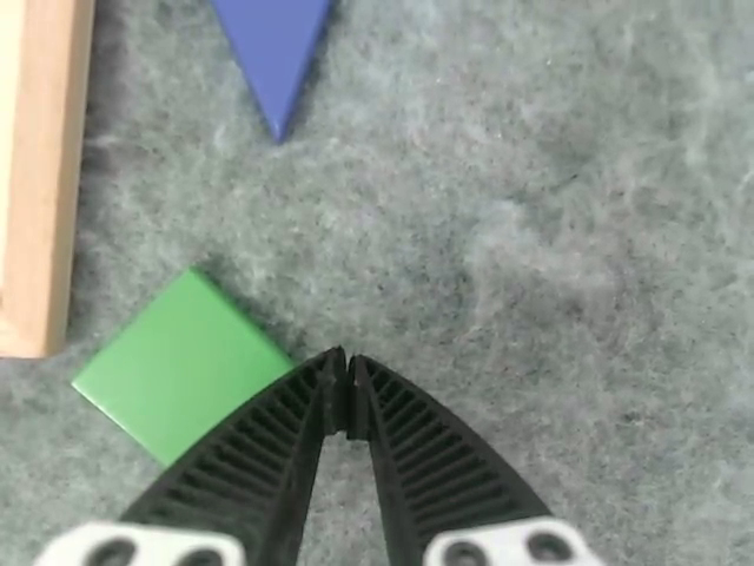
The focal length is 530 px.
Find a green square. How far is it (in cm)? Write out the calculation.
Position in the image: (178, 377)
Edge pixels: (122, 428), (242, 315)
Span in the image = sqrt((242 - 122)^2 + (428 - 315)^2) = 165 px
True span ≈ 3.4 cm
Distance = focal length * true span / span in the image = 530 * 3.4 / 165 = 10.9 cm
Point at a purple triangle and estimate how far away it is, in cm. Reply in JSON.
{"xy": [277, 48], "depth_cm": 11.6}
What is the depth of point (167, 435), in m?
0.11
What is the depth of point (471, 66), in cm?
12.9
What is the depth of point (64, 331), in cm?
11.6
